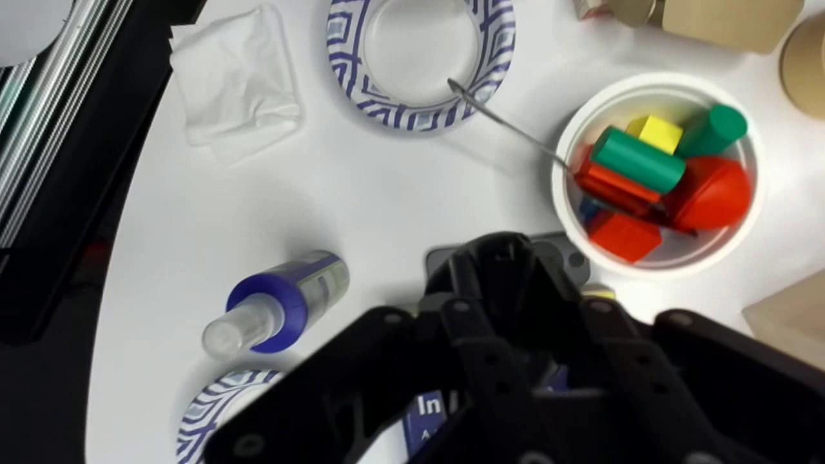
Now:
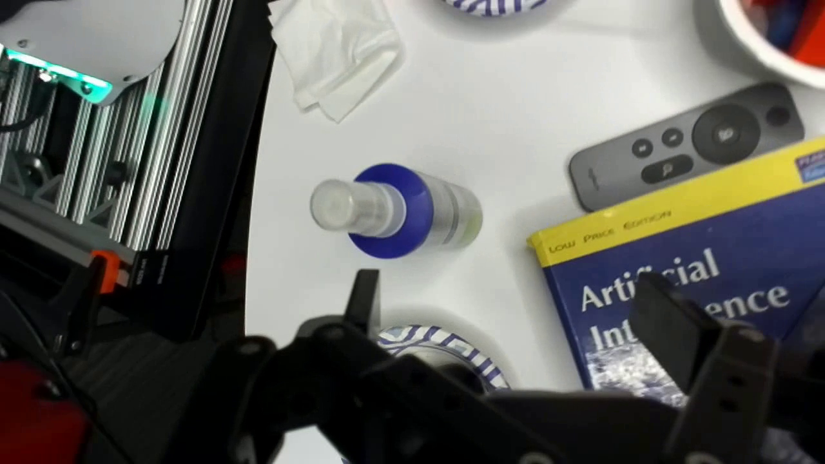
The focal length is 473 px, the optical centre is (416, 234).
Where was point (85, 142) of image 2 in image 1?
out of view
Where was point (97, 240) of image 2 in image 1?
out of view
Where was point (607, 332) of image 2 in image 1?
[428, 404]
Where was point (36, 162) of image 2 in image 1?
out of view
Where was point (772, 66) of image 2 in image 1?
[575, 239]
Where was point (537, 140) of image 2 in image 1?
[406, 230]
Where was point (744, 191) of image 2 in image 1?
hidden
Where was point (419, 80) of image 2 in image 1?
[314, 150]
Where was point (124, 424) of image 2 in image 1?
out of view
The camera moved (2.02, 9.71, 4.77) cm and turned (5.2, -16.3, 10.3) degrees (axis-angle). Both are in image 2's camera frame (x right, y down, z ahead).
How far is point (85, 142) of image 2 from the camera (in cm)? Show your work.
Same point in image 1: out of view, so can't triangulate
Depth by eye ≈ 46.2 cm
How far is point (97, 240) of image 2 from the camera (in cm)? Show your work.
Same point in image 1: out of view, so can't triangulate
Depth by eye ≈ 45.6 cm
